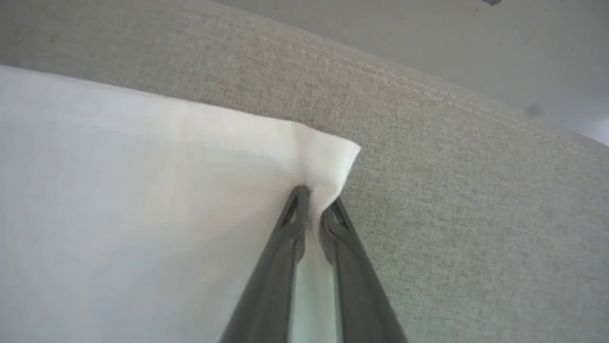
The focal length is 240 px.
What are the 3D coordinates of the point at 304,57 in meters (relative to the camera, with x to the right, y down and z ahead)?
(0.000, -0.054, 0.111)

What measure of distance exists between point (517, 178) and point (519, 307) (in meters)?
0.06

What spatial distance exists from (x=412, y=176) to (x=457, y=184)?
2.5 centimetres

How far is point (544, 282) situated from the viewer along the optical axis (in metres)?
0.11

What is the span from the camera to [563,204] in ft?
0.40

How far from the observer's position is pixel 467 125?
0.12m

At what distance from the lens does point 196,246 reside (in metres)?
0.09

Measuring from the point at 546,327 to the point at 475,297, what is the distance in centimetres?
4.4

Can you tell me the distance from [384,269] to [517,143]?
0.10 meters

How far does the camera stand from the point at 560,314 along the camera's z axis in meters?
0.11

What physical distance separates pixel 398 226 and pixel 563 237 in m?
0.10

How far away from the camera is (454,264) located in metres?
0.11

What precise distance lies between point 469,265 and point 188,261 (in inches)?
5.02

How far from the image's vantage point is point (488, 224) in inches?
4.52

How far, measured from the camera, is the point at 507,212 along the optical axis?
0.12 metres

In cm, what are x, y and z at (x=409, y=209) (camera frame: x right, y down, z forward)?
(4.9, 1.8, 11.0)

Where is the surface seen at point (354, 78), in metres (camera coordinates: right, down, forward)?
(0.024, -0.045, 0.113)

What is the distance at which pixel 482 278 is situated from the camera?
0.11 m
